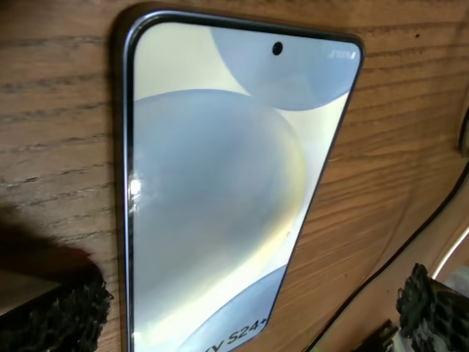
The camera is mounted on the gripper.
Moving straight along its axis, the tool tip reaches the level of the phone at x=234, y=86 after 1 centimeter.
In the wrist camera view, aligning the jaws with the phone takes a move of 0 centimeters left and 6 centimeters up.
